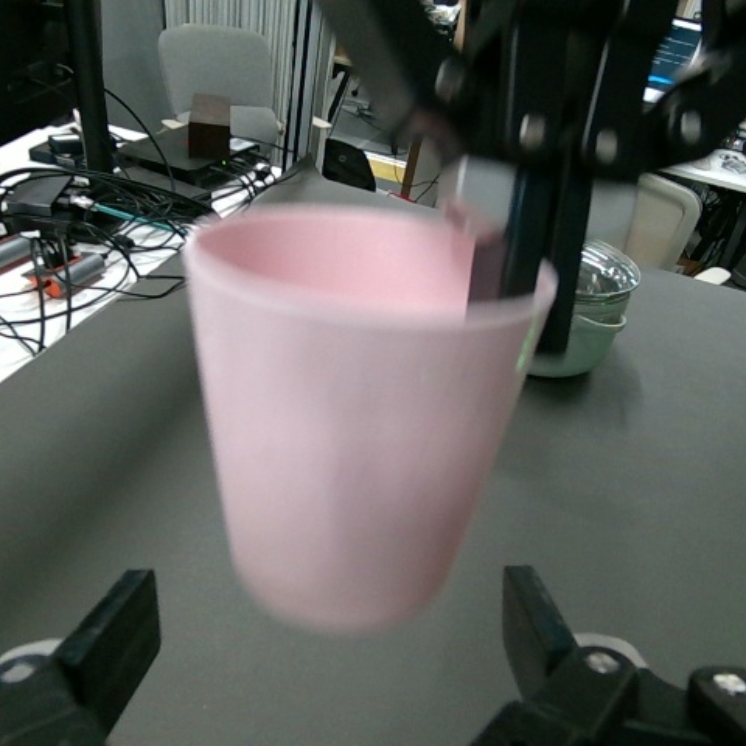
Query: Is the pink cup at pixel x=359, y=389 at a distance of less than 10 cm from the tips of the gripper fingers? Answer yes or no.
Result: Yes.
